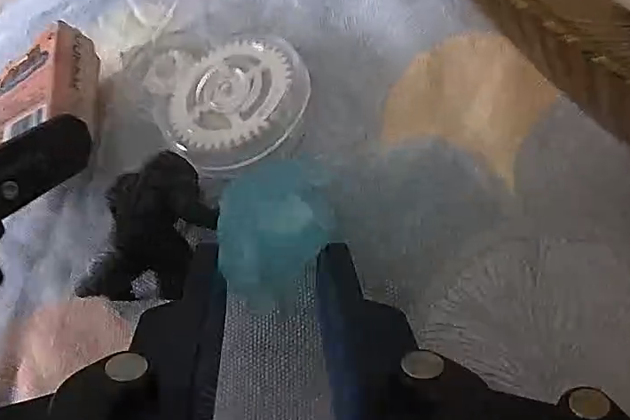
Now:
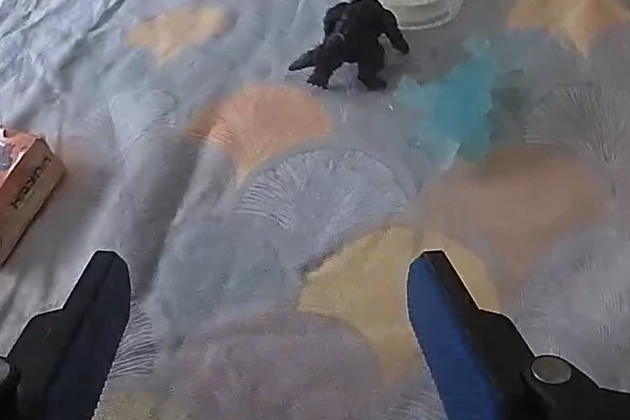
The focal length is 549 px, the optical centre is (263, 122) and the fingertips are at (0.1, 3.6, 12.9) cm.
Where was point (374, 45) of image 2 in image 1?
[172, 238]
